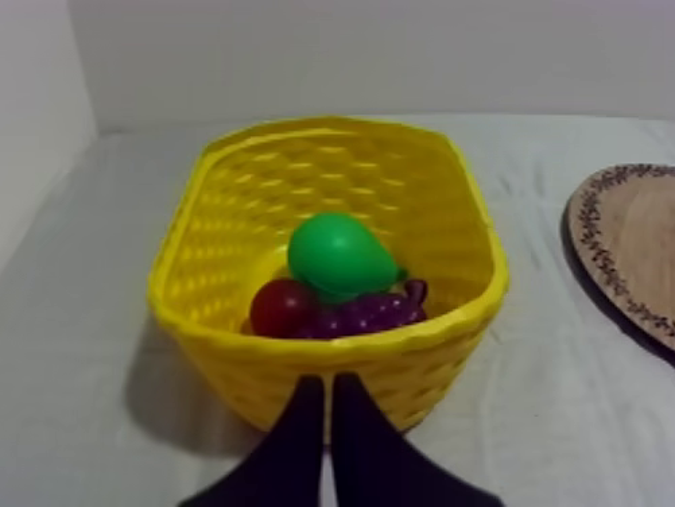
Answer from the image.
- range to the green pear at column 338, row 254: 32.9 centimeters
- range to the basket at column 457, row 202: 32.9 centimeters
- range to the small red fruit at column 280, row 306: 32.1 centimeters
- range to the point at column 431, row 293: 35.1 centimeters
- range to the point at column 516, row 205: 46.6 centimeters
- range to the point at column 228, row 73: 61.3 centimeters
